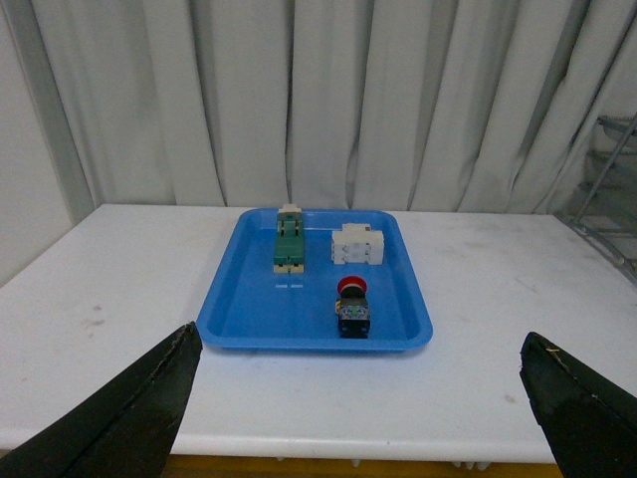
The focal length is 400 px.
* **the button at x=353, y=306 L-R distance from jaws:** Right by 3 centimeters.
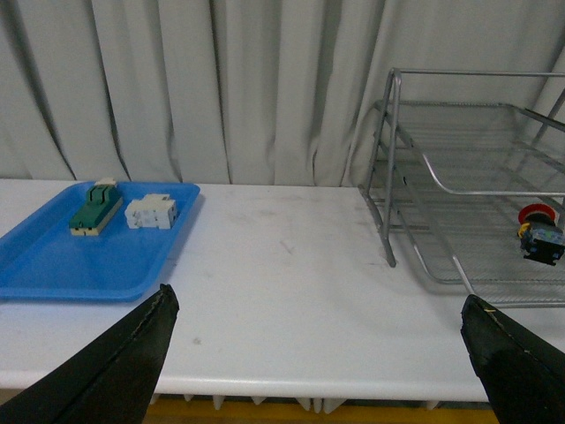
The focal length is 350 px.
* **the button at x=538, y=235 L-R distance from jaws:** Right by 28 centimeters.
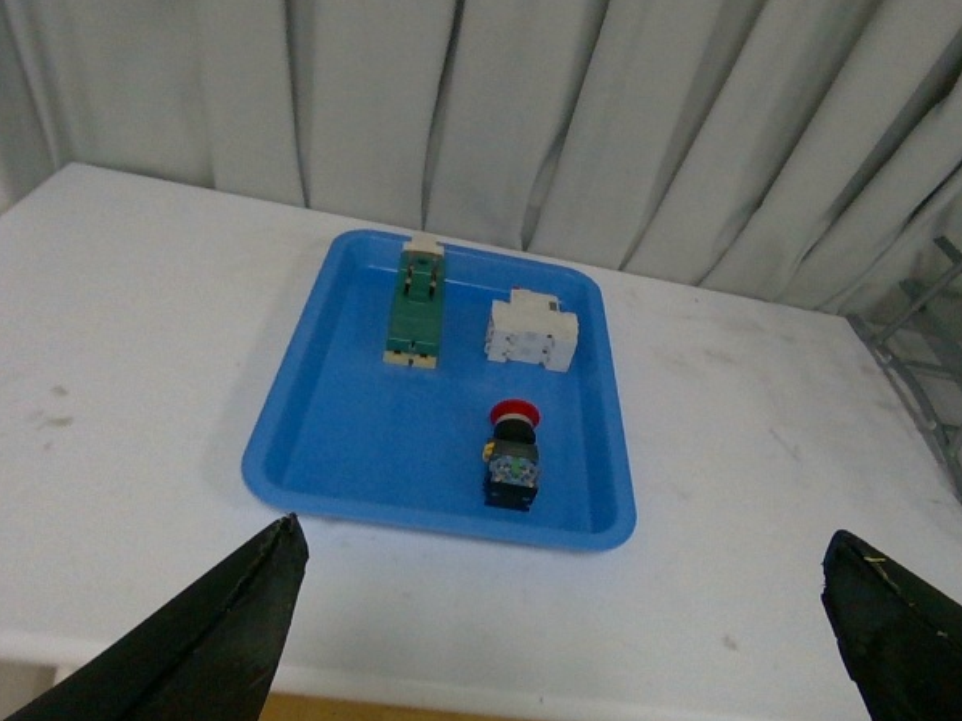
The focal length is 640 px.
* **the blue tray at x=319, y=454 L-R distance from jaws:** Left by 13 centimeters.
